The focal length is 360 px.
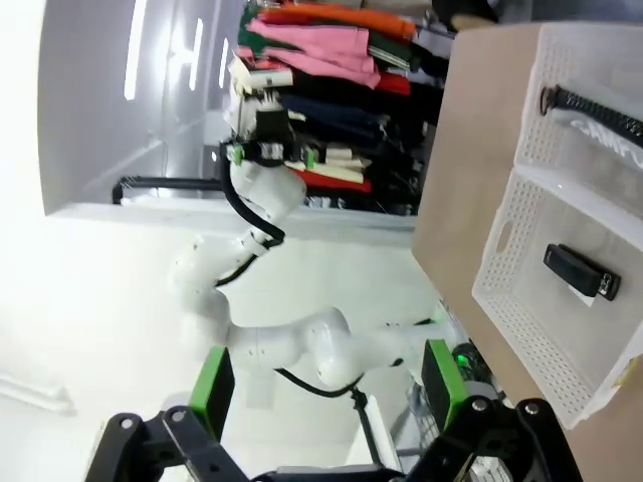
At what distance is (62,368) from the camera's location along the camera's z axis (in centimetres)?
201.0

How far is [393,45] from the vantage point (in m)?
1.54

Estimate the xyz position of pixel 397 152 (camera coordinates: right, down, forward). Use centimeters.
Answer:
(60.7, -77.3, 288.8)

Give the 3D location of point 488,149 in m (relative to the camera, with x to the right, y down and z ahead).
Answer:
(0.317, -0.187, 0.635)

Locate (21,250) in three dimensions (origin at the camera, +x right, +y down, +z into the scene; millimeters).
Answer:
(-1843, 25, 1686)

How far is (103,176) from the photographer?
2422 mm

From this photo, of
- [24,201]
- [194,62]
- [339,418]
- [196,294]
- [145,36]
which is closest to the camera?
[196,294]

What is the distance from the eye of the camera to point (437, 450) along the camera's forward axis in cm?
7.8

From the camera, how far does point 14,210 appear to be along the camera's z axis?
63.04 inches

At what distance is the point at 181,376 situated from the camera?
2.09 metres

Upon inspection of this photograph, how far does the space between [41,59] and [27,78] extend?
13.0 cm

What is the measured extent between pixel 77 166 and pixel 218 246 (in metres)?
2.00

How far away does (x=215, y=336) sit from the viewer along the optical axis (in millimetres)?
783

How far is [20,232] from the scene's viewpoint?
1649 millimetres

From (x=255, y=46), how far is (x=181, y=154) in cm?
304.1

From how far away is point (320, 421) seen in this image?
2.37 meters

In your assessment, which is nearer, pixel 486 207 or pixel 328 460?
pixel 486 207

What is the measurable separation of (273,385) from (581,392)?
2072 millimetres

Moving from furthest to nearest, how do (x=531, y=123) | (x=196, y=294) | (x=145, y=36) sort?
(x=145, y=36) → (x=196, y=294) → (x=531, y=123)

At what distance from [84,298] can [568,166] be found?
229.1cm

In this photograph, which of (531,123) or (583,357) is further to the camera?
(531,123)

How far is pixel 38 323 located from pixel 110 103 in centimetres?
169.0

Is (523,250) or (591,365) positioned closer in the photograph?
(591,365)
